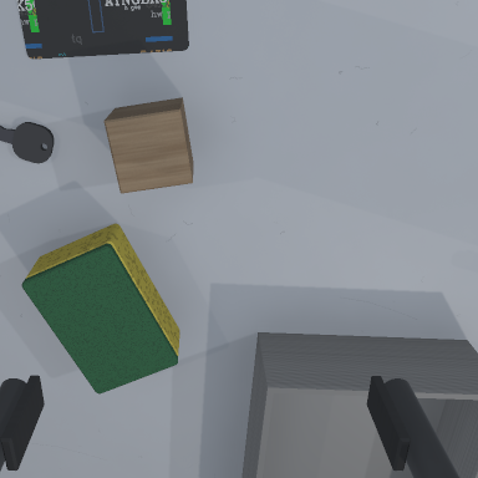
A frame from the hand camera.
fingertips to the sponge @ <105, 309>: 18 centimeters.
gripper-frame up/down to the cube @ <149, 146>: Up: 2 centimeters.
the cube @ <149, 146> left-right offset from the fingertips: Left: 3 centimeters.
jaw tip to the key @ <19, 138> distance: 21 centimeters.
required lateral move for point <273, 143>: Right.
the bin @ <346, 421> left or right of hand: Right.
